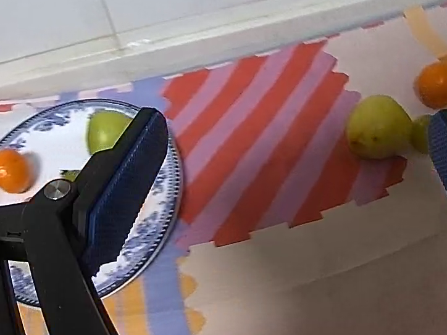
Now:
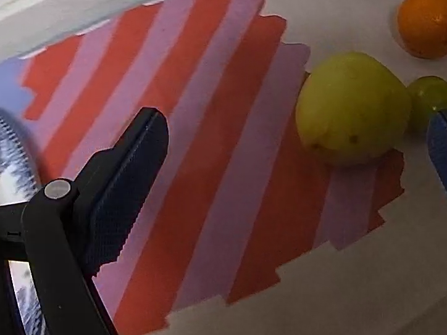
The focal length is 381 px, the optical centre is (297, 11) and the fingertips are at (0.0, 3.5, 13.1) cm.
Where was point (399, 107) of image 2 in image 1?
[404, 127]
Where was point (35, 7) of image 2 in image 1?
[179, 46]
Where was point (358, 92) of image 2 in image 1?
[380, 114]
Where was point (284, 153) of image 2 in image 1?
[336, 151]
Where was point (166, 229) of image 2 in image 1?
[259, 185]
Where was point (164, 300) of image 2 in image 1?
[250, 224]
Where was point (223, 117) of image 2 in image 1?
[302, 128]
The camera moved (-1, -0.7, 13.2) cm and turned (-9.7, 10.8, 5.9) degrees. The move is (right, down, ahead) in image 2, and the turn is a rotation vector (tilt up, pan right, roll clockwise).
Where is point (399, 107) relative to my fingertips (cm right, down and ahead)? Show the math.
Same point in image 1: (404, 127)
Lens distortion: too large to triangulate
Estimated depth ≈ 14.9 cm
Right of the camera ≈ 4.2 cm
Down from the camera ≈ 4.0 cm
Offset = (right, down, depth) − fingertips = (4.2, 4.0, 14.9) − (0.0, 3.5, 13.1) = (4.2, 0.5, 1.8) cm
Would closing now pinch that exact spot? no
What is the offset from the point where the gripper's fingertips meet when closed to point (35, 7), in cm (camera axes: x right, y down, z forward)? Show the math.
Same point in image 1: (179, 46)
Lens distortion: too large to triangulate
Estimated depth ≈ 20.6 cm
Right of the camera ≈ -17.2 cm
Down from the camera ≈ -0.3 cm
Offset = (right, down, depth) − fingertips = (-17.2, -0.3, 20.6) − (0.0, 3.5, 13.1) = (-17.2, -3.8, 7.5) cm
Would closing now pinch that exact spot? no
